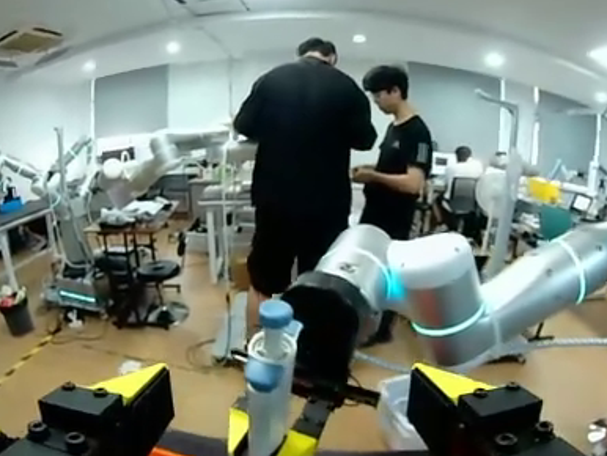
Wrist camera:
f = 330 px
**depth of the spot at pixel column 502, row 233
I need it in centimetres. Answer in JSON.**
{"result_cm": 189}

**depth of the spot at pixel column 315, row 25
I need it in centimetres. Answer in JSON.**
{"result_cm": 324}

**depth of the spot at pixel column 173, row 313
I need it in centimetres. Answer in JSON.**
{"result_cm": 228}

**depth of the spot at pixel column 474, row 214
I need it in centimetres. Answer in JSON.**
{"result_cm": 385}

**depth of the spot at pixel column 431, row 327
I need it in centimetres. Answer in JSON.**
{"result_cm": 37}

**depth of the spot at pixel column 139, row 205
I need it in centimetres. Answer in JSON.**
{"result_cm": 217}

